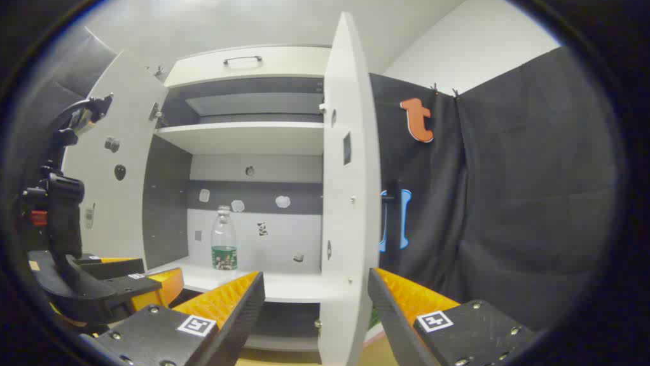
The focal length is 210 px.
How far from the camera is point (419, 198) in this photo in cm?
85.2

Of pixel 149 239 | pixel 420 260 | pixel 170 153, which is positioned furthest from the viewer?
pixel 420 260

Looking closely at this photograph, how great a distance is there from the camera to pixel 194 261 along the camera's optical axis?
0.60 meters

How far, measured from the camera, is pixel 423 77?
128.4 centimetres

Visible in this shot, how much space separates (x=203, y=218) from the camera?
2.079 ft

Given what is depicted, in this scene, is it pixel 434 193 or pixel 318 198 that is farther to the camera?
pixel 434 193

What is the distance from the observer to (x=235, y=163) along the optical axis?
0.68 metres

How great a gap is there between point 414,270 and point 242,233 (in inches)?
31.09

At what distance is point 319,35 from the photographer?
4.376 feet

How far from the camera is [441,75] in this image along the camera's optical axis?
1091mm

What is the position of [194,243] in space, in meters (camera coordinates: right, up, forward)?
(-0.479, -0.253, 0.612)

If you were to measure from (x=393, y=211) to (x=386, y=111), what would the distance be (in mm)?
518

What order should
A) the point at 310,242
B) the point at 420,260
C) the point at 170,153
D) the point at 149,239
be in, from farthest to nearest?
the point at 420,260 → the point at 310,242 → the point at 170,153 → the point at 149,239

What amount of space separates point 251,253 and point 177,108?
24.74 inches

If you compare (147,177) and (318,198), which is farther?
(318,198)

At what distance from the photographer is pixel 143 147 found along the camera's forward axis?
1.160 ft

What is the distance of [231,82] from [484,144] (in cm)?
107.7

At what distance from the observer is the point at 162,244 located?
0.45 meters

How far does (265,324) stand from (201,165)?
0.70 m

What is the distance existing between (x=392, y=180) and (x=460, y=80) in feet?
3.06

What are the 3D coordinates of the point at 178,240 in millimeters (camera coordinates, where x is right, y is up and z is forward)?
(-506, -223, 546)

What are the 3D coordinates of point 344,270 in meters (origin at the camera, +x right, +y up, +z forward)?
(0.025, -0.122, 0.228)

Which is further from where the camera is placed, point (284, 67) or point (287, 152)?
point (287, 152)
